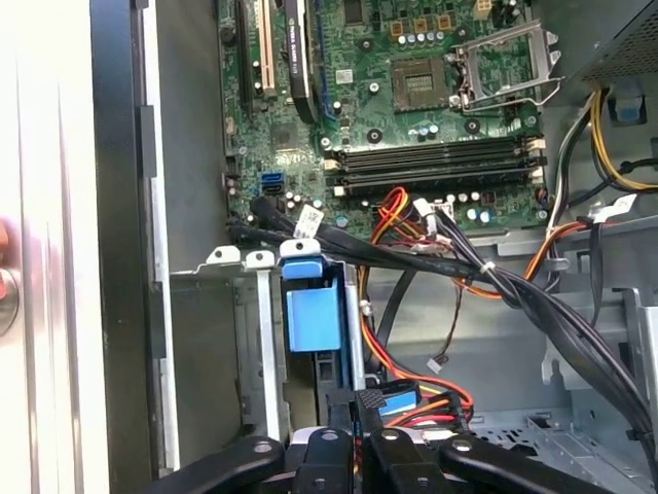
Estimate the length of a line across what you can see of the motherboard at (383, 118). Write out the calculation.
Physical size ≈ 24.3 cm
Endpoints: (224, 118), (538, 118)
Apparent size = 538 − 224 = 314 px
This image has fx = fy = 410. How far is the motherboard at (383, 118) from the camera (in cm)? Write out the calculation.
Distance = focal length × physical size ÷ apparent size = 410 × 24.3 ÷ 314 = 31.7 cm
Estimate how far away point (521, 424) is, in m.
0.305
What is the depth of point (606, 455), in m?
0.250
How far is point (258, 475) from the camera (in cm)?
9.7
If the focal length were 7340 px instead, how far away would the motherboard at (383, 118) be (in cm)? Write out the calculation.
Distance = focal length × physical size ÷ apparent size = 7340 × 24.3 ÷ 314 = 568.0 cm
